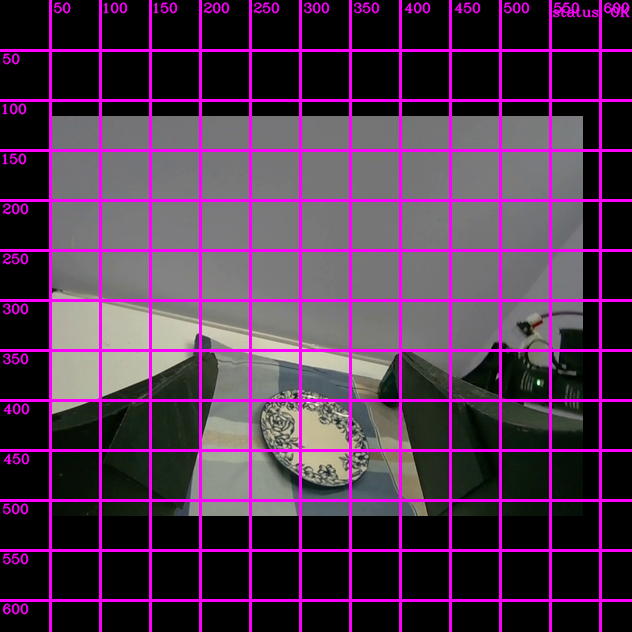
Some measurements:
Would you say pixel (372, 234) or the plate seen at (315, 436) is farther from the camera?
Pixel (372, 234).

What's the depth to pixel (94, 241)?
25.5 in.

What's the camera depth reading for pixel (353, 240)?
30.0 in.

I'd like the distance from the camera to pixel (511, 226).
32.6 in.

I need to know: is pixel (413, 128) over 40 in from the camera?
Nope.

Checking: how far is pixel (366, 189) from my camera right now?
27.6 in.

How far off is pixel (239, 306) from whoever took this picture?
31.4 in.

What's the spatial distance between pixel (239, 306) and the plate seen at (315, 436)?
14.4 in.

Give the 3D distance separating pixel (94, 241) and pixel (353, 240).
21.5 in.

